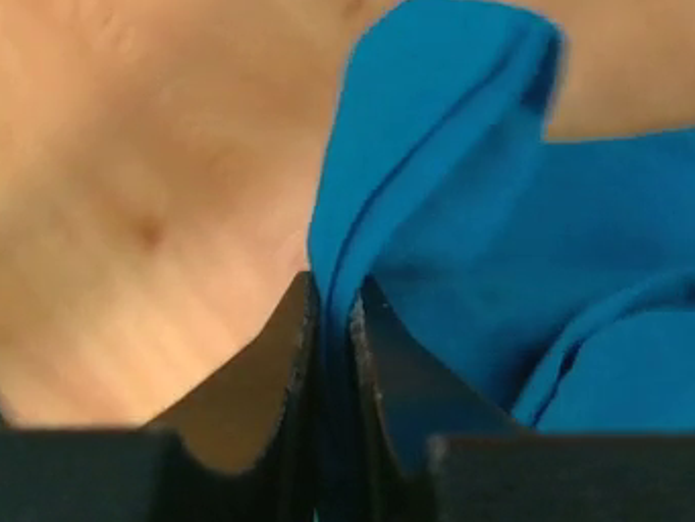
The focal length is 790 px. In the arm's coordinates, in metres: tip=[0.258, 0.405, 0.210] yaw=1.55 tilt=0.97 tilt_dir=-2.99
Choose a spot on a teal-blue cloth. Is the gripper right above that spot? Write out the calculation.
Teal-blue cloth: pixel (414, 170)
Going straight down, the gripper lands at: (456, 271)
Gap right in the image: about 0.016 m (as if seen from straight overhead; perspective puts the point's pixel left of the landing spot)
Gap up in the image: about 0.022 m
Image right, in the arm's axes = (cos(yaw), sin(yaw)) = (cos(1.55), sin(1.55)) = (0.021, 1.000)
Image up, in the arm's axes = (-sin(yaw), cos(yaw)) = (-1.000, 0.021)
Move = gap right * image right + gap up * image up = 0.016 * (0.021, 1.000) + 0.022 * (-1.000, 0.021) = (-0.022, 0.016) m
Goal = tip + move = (0.258, 0.405) + (-0.022, 0.016) = (0.236, 0.421) m
Distance to move = sqrt((-0.022)^2 + 0.016^2) = 0.027 m
Lined up (within 0.02 m)? 0.027 >= 0.02, so no
